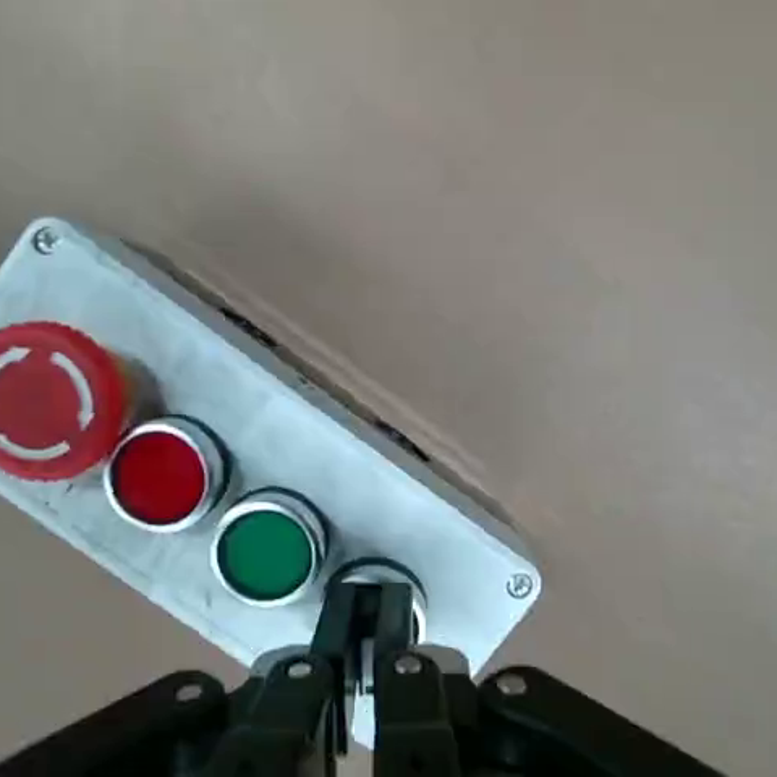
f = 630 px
Suppose the red button near (44, 397) leans over sideways onto the green button near (264, 551). Which side of the red button near (44, 397) should be propped, left or right, camera's view? Return JSON.
Answer: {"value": "right"}
A puck slides from the green button near (264, 551) horizontally toward the right border of the image. Will it go over the image's central vertical line? Return JSON.
Answer: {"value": "yes"}
Would a gripper nudging the red button near (44, 397) straight to the image's closest side edge push it right or left? Return JSON.
Answer: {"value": "left"}
If you crop this photo a little at a time from the bottom edge, which of the green button near (264, 551) or the red button near (44, 397) gets cut off first? Return JSON.
Answer: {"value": "the green button"}
